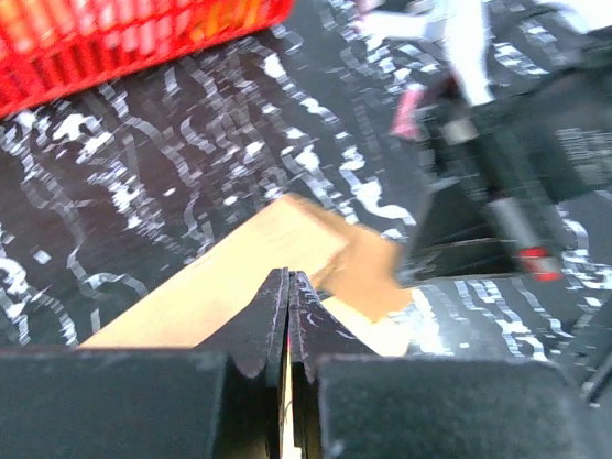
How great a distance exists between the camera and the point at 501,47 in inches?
19.79

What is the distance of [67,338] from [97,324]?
0.066 ft

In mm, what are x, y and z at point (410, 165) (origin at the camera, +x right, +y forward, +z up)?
(96, 401, 59)

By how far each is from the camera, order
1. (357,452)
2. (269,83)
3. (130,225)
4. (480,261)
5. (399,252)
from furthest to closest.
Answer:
(269,83)
(130,225)
(399,252)
(480,261)
(357,452)

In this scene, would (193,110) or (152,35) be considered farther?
(193,110)

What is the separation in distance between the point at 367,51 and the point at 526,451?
1.551ft

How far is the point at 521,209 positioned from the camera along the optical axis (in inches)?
7.40

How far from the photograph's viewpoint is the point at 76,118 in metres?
0.35

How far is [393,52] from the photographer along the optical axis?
1.510 ft

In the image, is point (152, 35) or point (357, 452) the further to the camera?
point (152, 35)

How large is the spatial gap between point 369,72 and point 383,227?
0.18m

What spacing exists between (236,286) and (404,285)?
112mm

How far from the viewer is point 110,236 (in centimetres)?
31.5

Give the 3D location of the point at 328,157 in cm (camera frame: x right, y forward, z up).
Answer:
(2.0, 38.6, 6.4)

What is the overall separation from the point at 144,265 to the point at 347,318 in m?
0.16

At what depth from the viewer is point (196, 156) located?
1.175 feet

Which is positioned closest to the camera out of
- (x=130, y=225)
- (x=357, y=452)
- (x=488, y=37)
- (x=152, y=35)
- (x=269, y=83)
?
(x=357, y=452)

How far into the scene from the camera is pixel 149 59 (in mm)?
366

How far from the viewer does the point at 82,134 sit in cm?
34.4

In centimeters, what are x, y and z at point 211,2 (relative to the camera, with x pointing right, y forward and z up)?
(-7.8, 35.0, 18.9)

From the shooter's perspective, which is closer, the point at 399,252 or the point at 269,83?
the point at 399,252

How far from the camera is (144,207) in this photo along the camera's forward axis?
33.0cm

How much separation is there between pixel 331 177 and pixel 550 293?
0.21 metres
